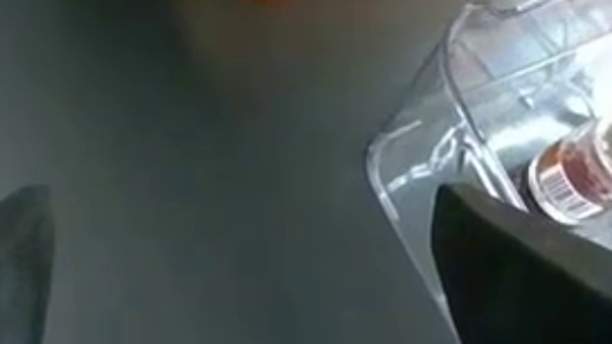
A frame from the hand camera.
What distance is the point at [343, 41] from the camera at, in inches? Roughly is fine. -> 15 inches
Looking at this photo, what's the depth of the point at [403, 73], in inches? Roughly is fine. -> 16 inches
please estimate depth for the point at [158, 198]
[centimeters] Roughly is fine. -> 33 centimeters
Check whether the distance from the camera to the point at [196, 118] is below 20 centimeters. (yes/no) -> No
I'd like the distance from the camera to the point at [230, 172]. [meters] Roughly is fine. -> 0.35 meters
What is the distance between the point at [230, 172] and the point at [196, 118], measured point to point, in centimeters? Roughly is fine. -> 3 centimeters
